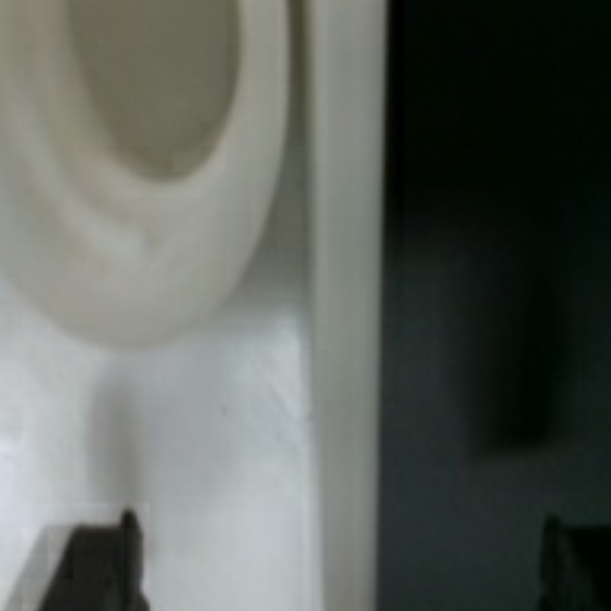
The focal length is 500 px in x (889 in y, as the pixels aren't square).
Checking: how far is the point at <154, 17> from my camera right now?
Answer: 7.4 cm.
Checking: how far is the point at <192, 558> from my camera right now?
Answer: 9.5 cm.
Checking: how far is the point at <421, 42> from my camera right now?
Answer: 7.4 cm.
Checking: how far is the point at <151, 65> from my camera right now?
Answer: 7.5 cm.
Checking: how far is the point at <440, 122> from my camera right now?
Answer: 8.0 cm.
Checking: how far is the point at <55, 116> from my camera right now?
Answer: 7.3 cm.
